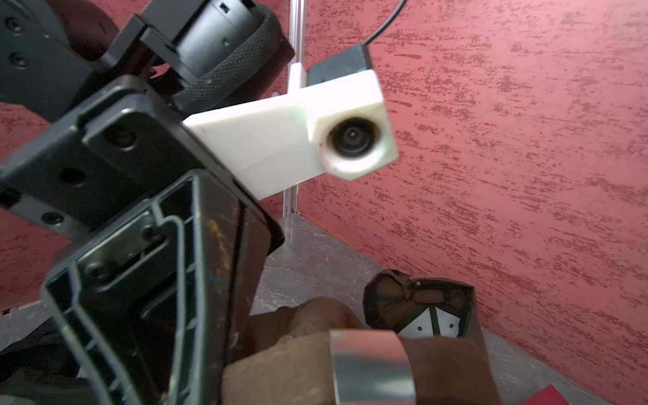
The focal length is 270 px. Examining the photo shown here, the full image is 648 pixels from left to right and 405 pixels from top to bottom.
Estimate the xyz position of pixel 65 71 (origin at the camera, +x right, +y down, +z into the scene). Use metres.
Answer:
(-0.123, -0.058, 0.134)

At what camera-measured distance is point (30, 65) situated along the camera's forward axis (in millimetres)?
130

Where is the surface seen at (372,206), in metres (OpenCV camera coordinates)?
(0.131, 0.008, 0.698)

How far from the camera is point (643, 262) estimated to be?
0.35m

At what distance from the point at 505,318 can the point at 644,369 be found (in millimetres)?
184

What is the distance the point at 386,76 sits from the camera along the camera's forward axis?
58.6 cm

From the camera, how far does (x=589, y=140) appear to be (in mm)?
366

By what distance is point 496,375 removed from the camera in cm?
44.4

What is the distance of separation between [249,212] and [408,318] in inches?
19.83

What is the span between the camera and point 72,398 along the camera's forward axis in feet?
1.14

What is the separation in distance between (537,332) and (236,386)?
60.7 centimetres

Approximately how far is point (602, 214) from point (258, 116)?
51.8 centimetres

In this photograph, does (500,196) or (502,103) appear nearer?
(502,103)

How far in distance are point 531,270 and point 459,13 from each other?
44.8 centimetres

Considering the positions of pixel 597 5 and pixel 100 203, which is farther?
pixel 597 5

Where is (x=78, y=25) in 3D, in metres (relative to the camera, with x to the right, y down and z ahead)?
(-0.120, -0.081, 0.138)

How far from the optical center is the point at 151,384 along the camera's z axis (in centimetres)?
7.9

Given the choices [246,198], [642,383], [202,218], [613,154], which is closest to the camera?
[202,218]

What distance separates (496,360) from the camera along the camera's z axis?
46.8 centimetres

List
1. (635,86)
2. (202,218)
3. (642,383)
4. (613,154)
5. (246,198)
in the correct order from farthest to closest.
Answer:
(642,383)
(613,154)
(635,86)
(246,198)
(202,218)

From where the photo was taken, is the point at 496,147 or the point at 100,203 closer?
the point at 100,203

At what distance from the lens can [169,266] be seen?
100 millimetres

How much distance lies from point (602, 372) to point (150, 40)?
0.70 m
